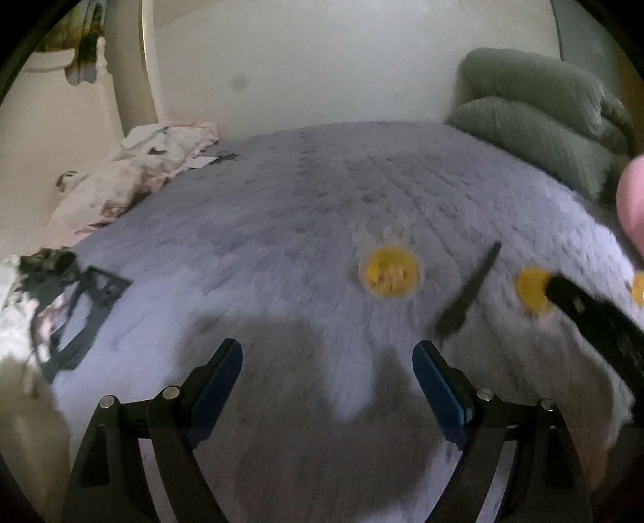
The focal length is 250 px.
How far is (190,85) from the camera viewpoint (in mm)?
613

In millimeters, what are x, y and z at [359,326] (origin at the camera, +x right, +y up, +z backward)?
(21, -34, -159)

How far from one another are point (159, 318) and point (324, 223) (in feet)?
0.607

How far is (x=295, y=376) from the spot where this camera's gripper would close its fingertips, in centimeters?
3.1

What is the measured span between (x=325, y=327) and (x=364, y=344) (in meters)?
0.029

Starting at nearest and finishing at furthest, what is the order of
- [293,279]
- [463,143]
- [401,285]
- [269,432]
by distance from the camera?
[269,432] → [401,285] → [293,279] → [463,143]

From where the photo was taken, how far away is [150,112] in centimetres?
62.9

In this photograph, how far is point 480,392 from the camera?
0.219 ft

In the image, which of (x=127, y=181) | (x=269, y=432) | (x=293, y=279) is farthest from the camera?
(x=127, y=181)

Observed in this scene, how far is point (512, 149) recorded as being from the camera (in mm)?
501

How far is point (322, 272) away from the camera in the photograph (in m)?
0.200

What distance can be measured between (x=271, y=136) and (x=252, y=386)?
794mm

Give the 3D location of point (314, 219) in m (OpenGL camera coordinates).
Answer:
(-0.014, 0.059, -0.261)

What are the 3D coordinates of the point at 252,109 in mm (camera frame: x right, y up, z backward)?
(-275, 605, -731)

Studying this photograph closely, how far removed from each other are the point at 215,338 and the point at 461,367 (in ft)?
0.540

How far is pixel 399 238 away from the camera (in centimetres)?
22.6

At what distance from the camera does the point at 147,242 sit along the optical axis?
0.887 ft

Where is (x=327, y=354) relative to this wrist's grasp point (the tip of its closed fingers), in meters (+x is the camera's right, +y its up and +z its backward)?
(0.000, -0.013, -0.016)

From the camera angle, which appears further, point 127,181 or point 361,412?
point 127,181

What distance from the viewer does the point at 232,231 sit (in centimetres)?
26.0

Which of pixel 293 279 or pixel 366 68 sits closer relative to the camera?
pixel 293 279

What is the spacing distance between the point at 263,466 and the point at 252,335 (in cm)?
8.7

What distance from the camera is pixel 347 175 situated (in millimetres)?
359

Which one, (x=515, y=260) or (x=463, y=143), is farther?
(x=463, y=143)

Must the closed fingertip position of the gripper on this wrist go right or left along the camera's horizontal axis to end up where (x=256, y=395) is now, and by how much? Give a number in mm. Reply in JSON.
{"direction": "left", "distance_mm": 41}

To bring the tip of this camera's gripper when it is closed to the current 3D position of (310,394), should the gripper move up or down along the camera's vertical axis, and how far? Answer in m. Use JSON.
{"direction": "down", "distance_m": 0.032}

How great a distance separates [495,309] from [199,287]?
0.243 metres
